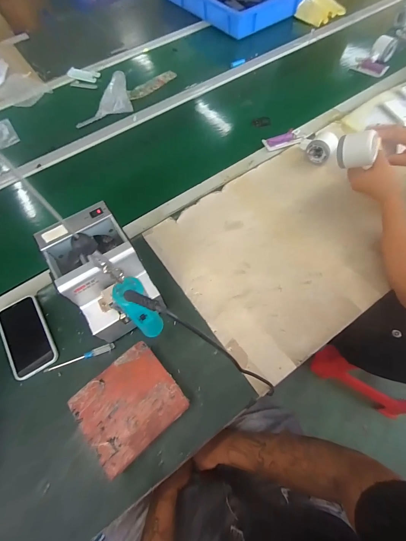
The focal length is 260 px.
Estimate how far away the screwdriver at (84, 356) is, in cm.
46.5
